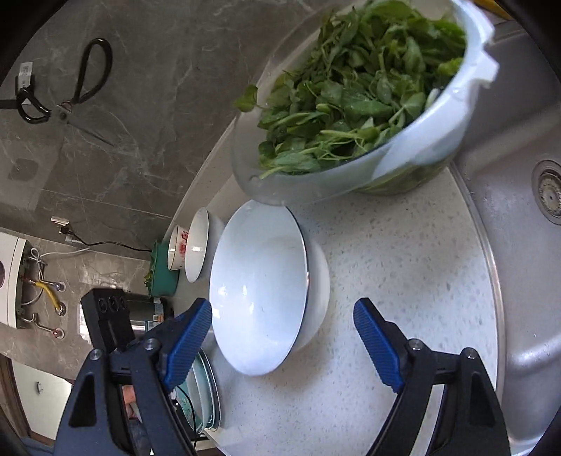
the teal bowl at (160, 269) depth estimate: 559 millimeters
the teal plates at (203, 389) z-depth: 288 millimeters
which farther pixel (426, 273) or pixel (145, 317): pixel (145, 317)
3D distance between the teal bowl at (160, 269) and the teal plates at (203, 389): 389 millimeters
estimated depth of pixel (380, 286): 138 millimeters
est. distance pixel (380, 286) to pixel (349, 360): 64 millimeters
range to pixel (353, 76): 103 millimeters
